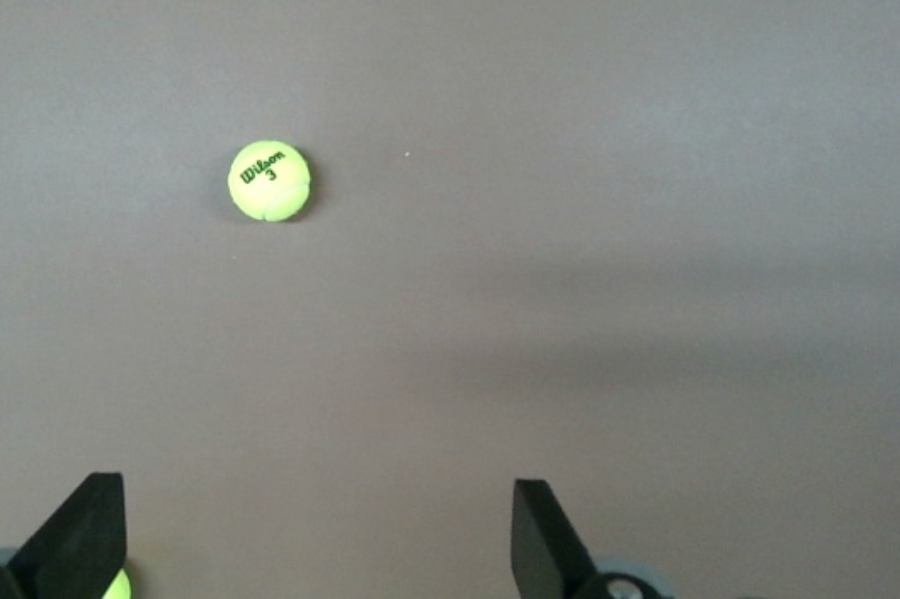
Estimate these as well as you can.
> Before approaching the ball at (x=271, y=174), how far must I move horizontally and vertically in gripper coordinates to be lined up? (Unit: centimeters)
It's 6.3cm to the left and 10.4cm up.
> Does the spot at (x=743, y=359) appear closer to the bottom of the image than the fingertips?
No.
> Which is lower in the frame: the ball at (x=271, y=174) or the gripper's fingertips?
In the frame, the gripper's fingertips appear lower than the ball at (x=271, y=174).
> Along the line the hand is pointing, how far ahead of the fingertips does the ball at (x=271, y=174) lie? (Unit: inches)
Looks like 15.1in.
